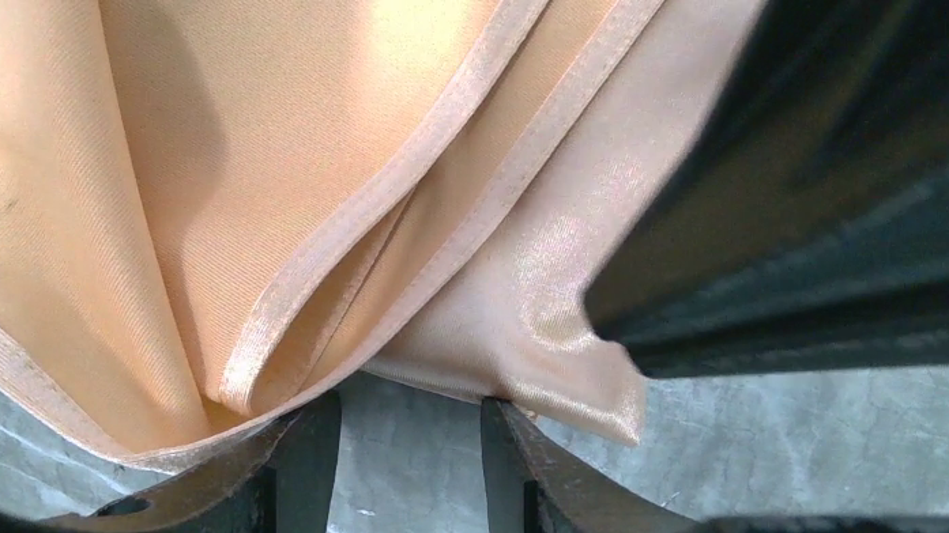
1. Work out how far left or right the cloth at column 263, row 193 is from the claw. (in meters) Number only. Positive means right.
-0.032
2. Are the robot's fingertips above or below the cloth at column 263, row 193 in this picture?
below
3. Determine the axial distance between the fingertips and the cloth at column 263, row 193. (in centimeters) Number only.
2.5
